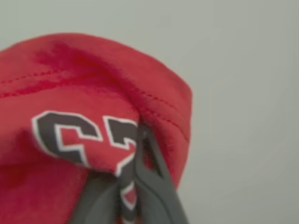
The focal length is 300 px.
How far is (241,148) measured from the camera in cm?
43.2

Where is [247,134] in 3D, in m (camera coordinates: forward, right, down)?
(0.429, 0.140, 0.033)

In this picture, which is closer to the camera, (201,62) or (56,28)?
(56,28)

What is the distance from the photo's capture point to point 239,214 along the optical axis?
0.456 metres

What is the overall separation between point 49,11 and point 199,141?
25.7 cm

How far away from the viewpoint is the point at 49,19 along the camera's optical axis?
1.098ft

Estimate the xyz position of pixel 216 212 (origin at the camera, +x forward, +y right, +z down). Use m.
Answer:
(0.445, 0.100, 0.152)

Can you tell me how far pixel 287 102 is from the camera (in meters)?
0.434

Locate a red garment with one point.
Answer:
(38, 144)

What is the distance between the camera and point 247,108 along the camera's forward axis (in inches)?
16.53

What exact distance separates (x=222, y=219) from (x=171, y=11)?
312mm

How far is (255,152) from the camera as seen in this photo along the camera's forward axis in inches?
17.24

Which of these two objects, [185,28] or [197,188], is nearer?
[185,28]

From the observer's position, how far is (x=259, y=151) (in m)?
0.440

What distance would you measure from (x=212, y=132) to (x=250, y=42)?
0.433 feet

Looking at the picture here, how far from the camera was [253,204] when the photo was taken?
458 mm

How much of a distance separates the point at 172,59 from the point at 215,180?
0.188m
